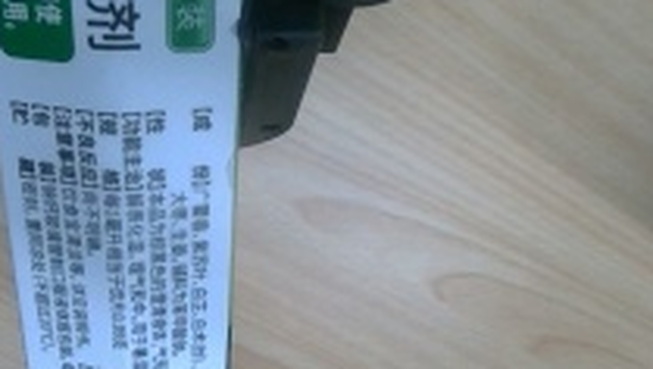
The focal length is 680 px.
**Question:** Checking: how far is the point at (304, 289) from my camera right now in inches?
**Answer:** approximately 8.1 inches

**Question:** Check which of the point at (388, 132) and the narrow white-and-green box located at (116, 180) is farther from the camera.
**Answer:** the point at (388, 132)

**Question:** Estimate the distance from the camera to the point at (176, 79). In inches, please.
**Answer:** approximately 2.3 inches

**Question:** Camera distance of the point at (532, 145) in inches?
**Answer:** approximately 7.5 inches

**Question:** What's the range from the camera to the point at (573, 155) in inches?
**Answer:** approximately 7.6 inches

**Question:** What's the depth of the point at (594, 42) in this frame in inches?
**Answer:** approximately 7.0 inches

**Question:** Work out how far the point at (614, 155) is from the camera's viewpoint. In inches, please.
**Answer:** approximately 7.7 inches

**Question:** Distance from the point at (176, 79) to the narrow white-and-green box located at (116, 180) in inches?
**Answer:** approximately 0.4 inches

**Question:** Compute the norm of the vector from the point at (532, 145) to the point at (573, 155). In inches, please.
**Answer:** approximately 0.5 inches

